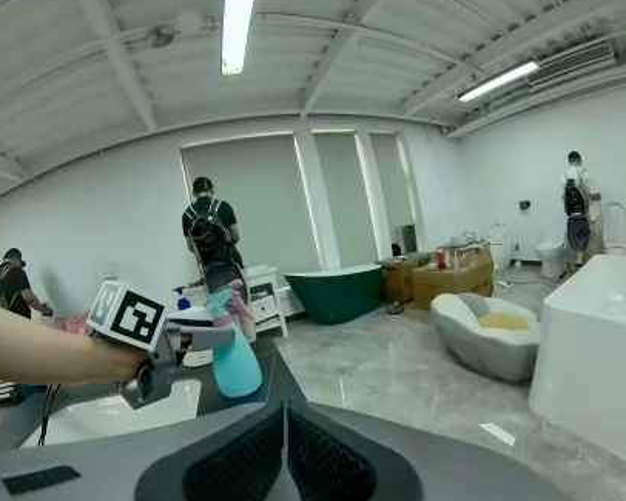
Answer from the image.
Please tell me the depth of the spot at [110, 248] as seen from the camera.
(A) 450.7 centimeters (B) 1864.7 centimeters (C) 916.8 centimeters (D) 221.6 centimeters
D
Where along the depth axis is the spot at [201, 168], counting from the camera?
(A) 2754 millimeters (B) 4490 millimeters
A
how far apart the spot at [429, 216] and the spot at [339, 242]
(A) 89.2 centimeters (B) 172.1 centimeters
B
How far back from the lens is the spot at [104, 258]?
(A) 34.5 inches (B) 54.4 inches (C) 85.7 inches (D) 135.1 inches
C
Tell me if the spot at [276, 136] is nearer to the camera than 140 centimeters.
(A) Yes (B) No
B
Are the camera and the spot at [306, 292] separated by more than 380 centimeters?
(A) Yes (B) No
B
